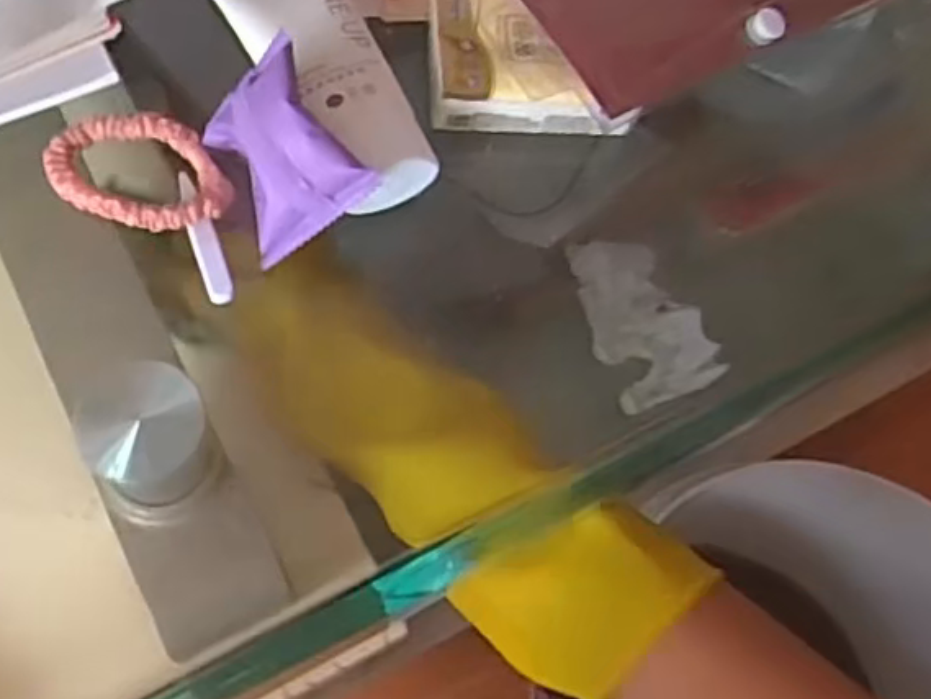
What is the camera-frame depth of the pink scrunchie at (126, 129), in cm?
34.2
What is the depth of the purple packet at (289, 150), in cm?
32.8
